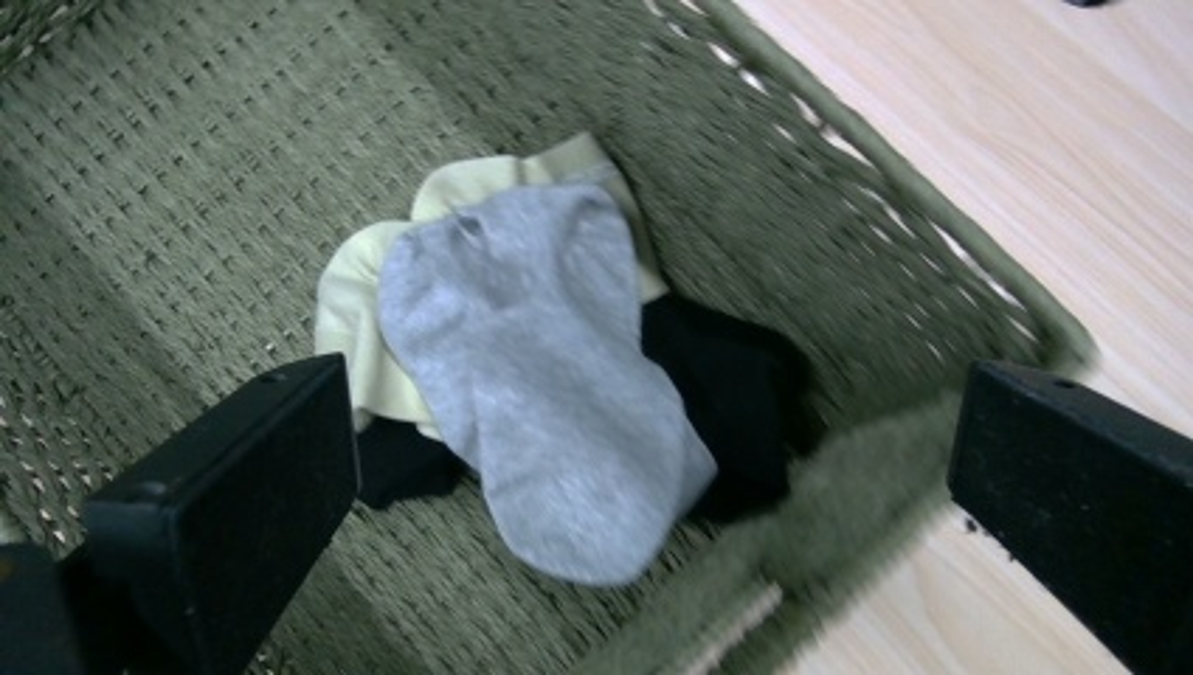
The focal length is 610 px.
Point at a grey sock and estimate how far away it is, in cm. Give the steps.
Pixel: (507, 293)
Edges: (476, 210), (628, 579)
Apparent size = √((628 − 476)² + (579 − 210)²) = 399 px
Actual size ≈ 12.9 cm
Depth = focal length × actual size ÷ apparent size = 610 × 12.9 ÷ 399 = 19.7 cm
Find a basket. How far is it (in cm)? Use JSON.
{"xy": [226, 127], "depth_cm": 28.3}
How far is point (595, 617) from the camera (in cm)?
24.5
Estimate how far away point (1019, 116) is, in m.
0.275
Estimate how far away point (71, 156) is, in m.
0.282
